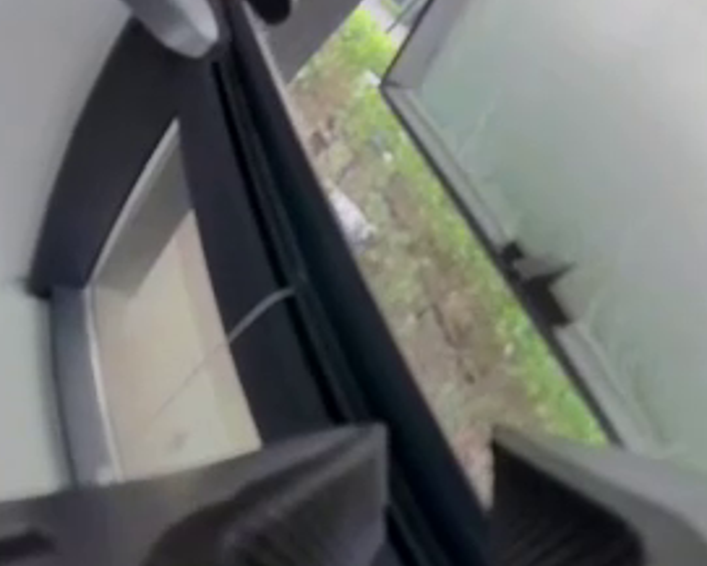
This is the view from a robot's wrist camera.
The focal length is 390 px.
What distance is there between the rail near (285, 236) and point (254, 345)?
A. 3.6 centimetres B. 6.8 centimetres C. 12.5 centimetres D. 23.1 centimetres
B
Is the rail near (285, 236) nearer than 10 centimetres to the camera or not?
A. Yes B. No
B
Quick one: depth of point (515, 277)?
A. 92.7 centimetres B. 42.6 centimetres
B
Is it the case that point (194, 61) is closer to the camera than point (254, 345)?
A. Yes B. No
B
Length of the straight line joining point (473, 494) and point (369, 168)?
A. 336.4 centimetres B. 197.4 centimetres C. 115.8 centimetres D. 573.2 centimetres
B
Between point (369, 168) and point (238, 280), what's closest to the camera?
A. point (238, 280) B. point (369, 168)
A
